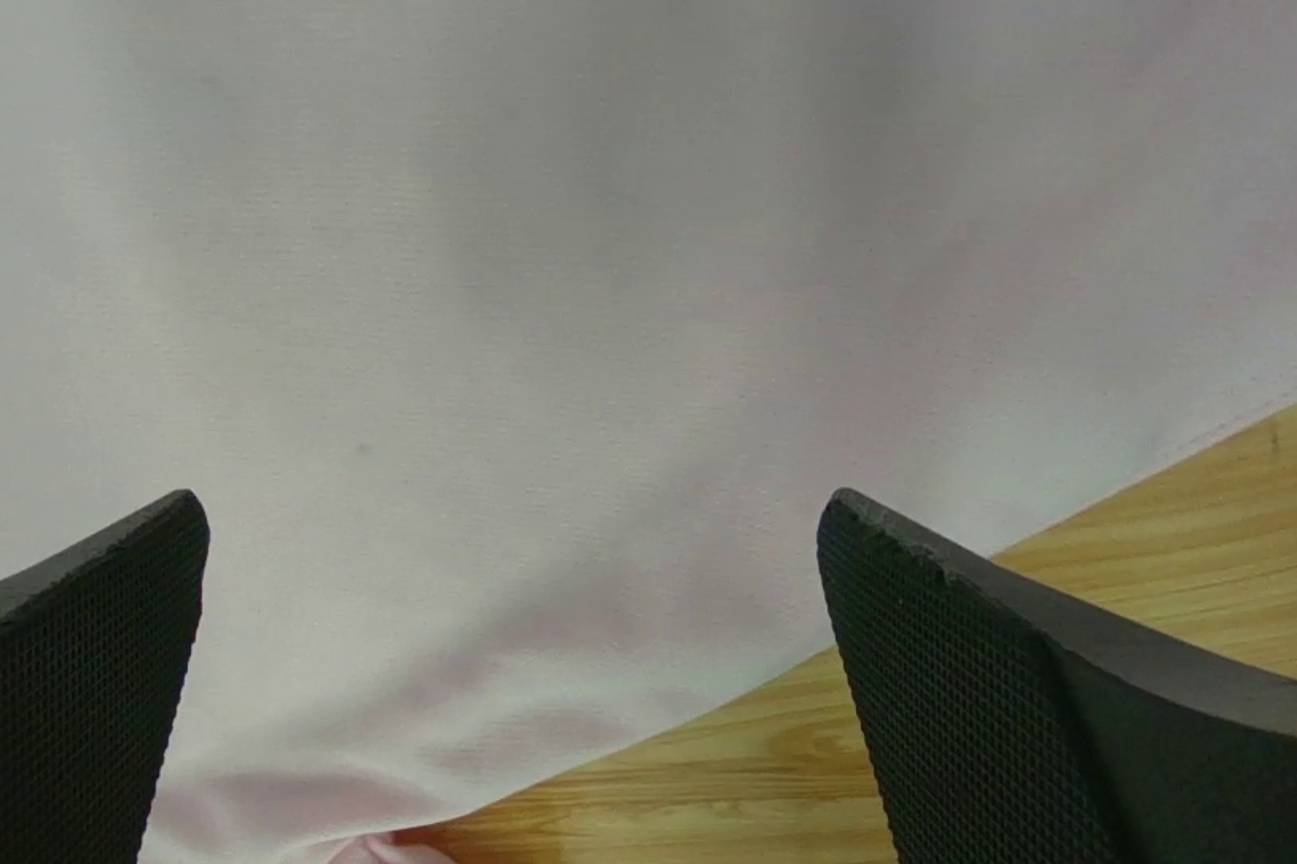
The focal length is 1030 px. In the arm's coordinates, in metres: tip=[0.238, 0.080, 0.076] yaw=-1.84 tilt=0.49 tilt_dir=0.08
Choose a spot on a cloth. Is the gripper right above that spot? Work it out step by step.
Cloth: at (495, 188)
Going straight down, the gripper lands at: (580, 338)
Gap right in the picture ≈ -0.016 m
Gap up in the picture ≈ 0.031 m
Picture right, in the arm's axes = (cos(yaw), sin(yaw)) = (cos(-1.84), sin(-1.84)) = (-0.266, -0.964)
Picture up, in the arm's axes = (-sin(yaw), cos(yaw)) = (0.964, -0.266)
Move = gap right × picture right + gap up × picture up = -0.016 × (-0.266, -0.964) + 0.031 × (0.964, -0.266) = (0.034, 0.007) m
Goal = tip + move = (0.238, 0.080) + (0.034, 0.007) = (0.272, 0.087) m
Distance to move = √(0.034² + 0.007²) = 0.035 m
Lined up (within 0.02 m)? 0.035 ≥ 0.02, so no
